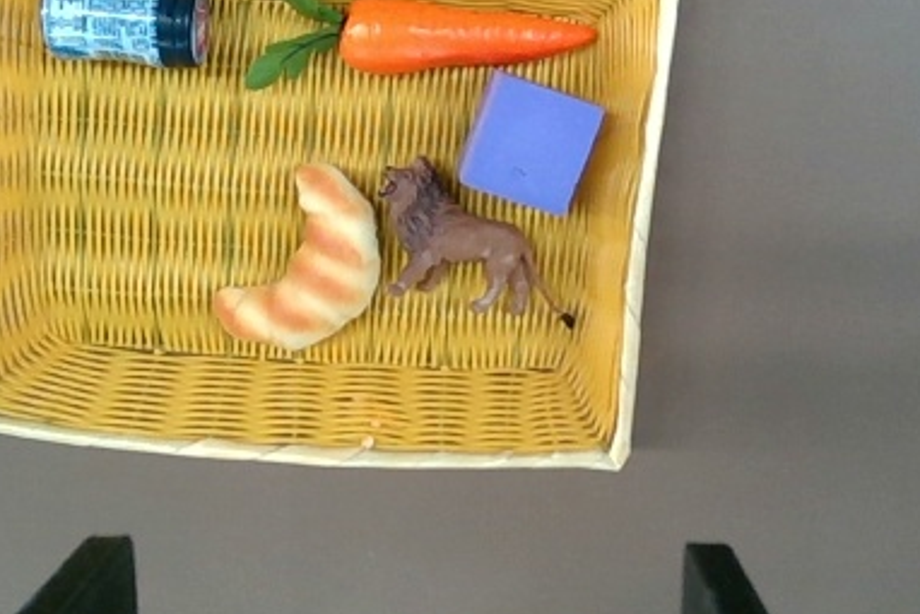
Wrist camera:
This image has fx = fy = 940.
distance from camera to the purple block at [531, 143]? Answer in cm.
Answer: roughly 49.3 centimeters
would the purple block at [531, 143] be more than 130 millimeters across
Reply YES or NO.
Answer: NO
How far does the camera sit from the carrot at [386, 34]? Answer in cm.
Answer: roughly 50.8 centimeters
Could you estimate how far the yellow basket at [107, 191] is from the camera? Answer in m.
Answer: roughly 0.556 meters
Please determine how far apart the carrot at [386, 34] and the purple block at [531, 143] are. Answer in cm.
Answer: roughly 10.0 centimeters
